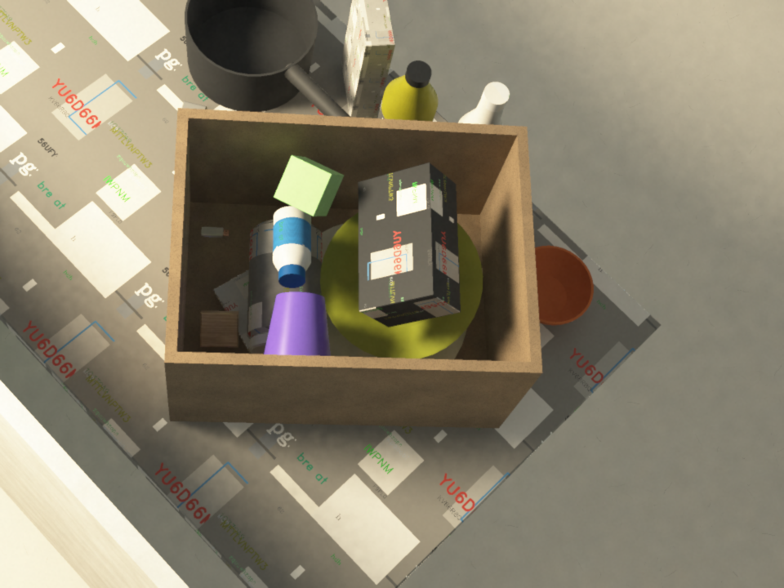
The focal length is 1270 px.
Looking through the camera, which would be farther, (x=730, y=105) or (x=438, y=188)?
(x=730, y=105)

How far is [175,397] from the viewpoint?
1.423 m

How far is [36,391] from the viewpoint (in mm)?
2375

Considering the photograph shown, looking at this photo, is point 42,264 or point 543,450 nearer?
point 42,264

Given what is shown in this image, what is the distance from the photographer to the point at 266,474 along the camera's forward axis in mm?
1504

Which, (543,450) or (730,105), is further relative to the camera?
(730,105)

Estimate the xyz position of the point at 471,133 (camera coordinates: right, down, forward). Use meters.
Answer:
(0.092, -0.185, 1.461)

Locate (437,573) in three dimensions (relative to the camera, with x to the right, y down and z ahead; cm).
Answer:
(8.4, 51.8, 235.2)

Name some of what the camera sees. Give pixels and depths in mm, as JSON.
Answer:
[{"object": "bowl", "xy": [561, 285], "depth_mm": 1643}, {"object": "bottle", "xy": [291, 246], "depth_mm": 1413}]

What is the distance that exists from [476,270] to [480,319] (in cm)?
12.9

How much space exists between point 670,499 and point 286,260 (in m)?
1.318

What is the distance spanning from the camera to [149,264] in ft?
5.188

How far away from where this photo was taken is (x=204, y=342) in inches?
59.52

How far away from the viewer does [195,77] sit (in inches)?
65.60

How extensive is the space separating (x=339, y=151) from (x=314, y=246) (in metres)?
0.116

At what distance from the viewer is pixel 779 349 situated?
8.587 feet

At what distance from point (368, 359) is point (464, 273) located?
21.7 cm

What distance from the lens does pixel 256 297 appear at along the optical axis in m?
1.465
